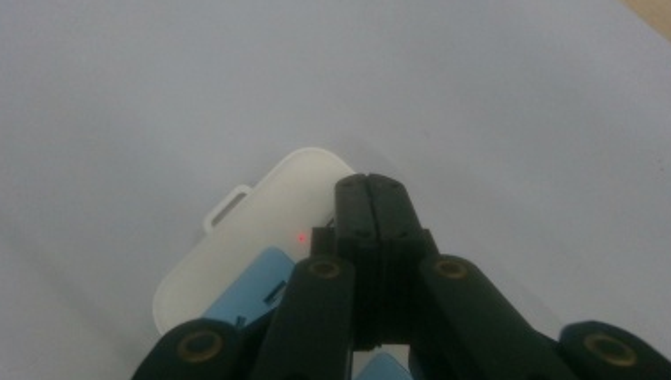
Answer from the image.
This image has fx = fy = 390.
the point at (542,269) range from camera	14.5 cm
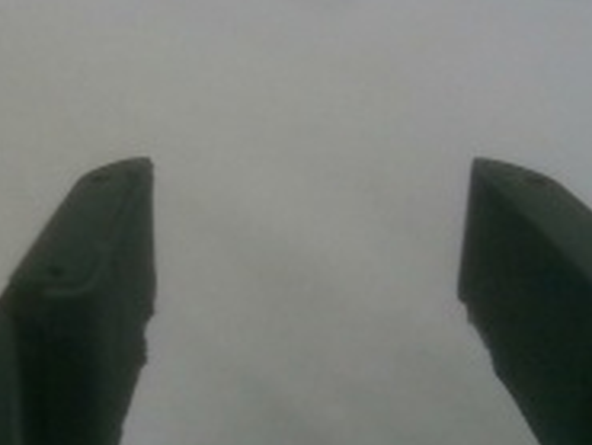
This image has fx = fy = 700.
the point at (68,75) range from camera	22.0 cm
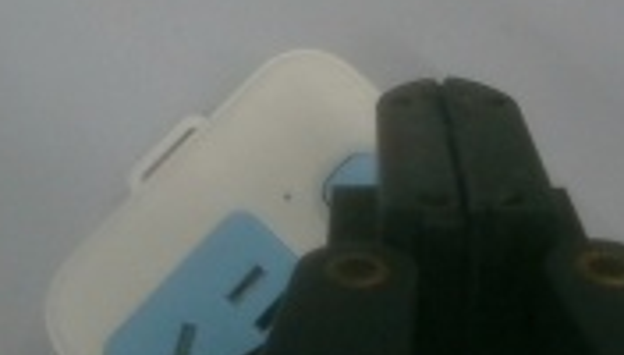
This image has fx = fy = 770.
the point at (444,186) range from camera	8.6 cm
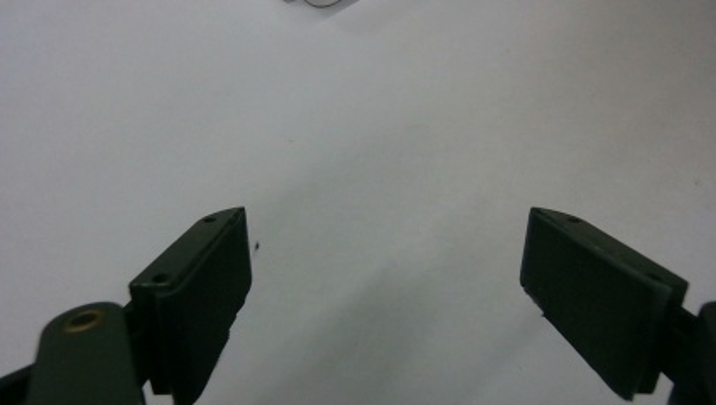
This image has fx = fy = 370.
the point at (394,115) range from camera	18.4 cm
